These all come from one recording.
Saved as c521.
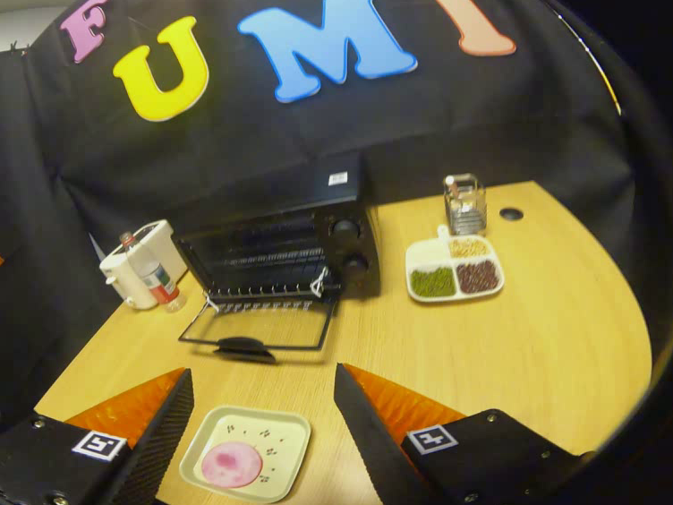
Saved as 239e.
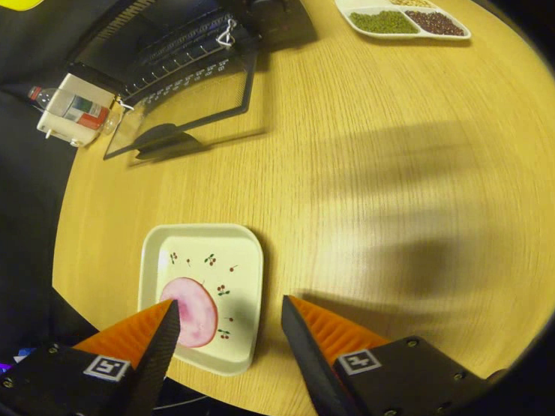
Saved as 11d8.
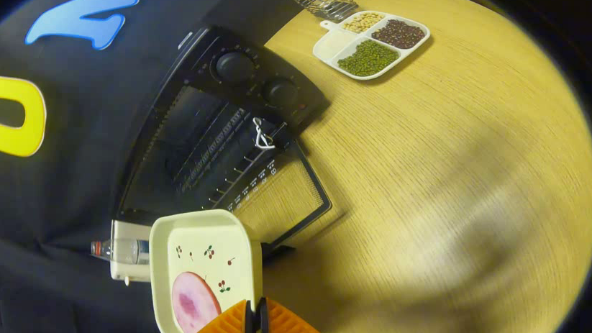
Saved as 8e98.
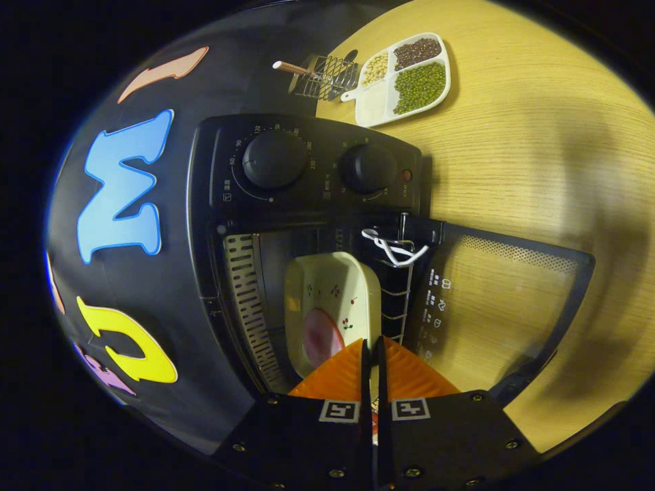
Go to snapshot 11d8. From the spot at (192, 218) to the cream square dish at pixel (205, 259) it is 1.6 in.
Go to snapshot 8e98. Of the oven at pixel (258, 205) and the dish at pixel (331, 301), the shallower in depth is the oven.
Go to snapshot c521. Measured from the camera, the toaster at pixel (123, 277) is 21.3 in away.
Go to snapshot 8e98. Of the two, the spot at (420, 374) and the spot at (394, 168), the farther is the spot at (394, 168).
